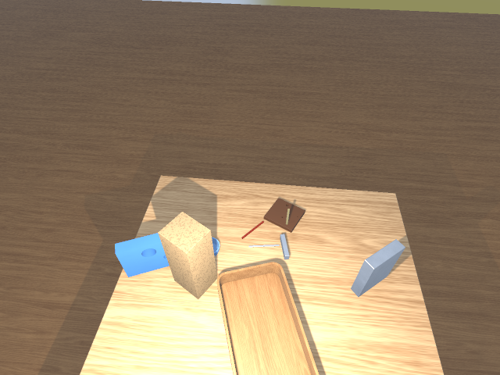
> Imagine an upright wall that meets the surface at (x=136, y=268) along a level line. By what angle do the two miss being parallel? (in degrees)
0 deg
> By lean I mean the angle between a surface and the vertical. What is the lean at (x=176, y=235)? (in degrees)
90 deg
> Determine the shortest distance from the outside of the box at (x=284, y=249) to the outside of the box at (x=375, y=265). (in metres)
0.167 m
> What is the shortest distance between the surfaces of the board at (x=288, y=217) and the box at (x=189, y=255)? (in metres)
0.224 m
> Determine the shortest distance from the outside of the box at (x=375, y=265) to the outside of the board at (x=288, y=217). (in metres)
0.213 m
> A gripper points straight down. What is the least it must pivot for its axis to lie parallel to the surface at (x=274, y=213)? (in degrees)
90 deg
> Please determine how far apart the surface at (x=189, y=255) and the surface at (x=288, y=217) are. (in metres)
0.347 m
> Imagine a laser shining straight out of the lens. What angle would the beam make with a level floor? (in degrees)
47 deg
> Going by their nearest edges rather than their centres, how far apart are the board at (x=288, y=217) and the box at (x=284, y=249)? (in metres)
0.026 m
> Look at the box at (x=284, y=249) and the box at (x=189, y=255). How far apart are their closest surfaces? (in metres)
0.180 m
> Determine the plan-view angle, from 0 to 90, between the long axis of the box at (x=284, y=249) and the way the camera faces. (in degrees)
7 deg
